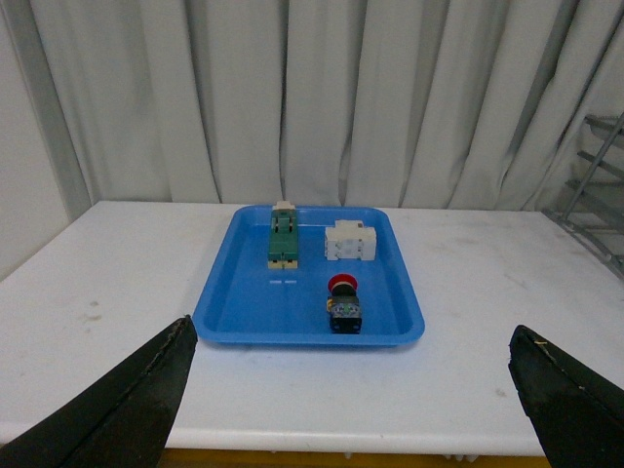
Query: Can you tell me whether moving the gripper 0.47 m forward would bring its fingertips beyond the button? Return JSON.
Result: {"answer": true}
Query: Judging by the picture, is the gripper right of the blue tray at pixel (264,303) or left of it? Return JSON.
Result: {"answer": "right"}
